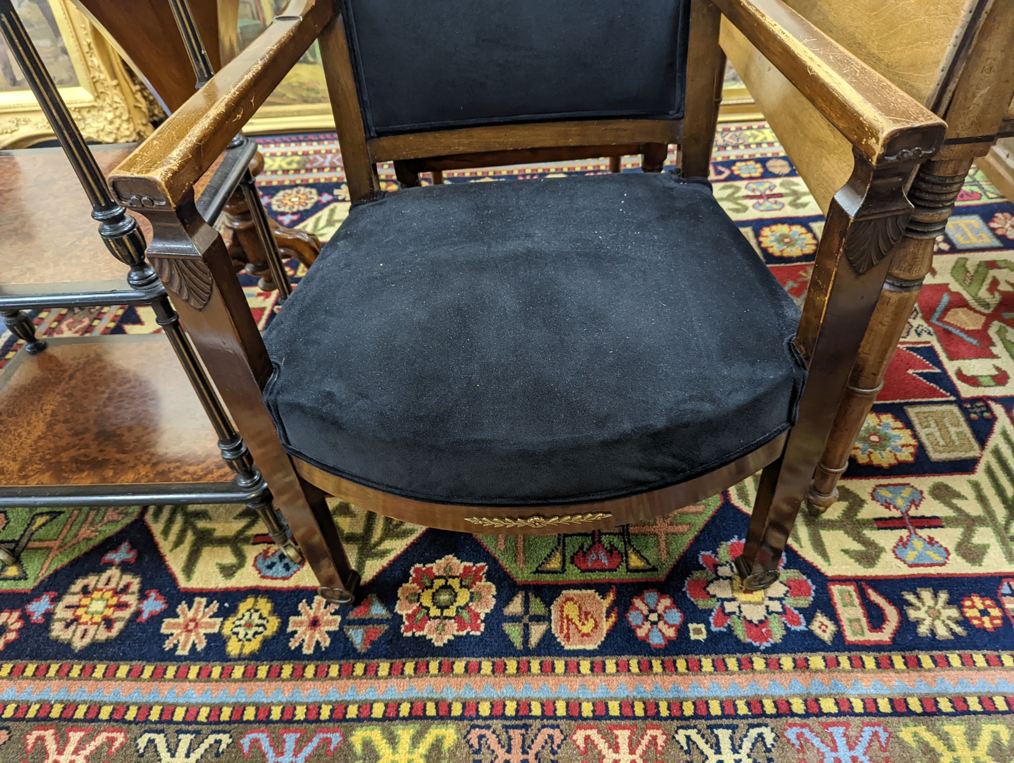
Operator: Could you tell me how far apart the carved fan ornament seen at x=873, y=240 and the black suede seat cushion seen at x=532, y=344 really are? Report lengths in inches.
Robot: 12.2 in
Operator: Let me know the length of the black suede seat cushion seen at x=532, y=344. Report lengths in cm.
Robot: 50.5 cm
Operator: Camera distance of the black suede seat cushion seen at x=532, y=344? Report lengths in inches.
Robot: 32.1 in
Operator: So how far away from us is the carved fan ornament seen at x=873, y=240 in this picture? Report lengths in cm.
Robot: 72.4 cm
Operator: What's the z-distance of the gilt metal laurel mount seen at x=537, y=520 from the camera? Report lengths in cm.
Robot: 83.2 cm
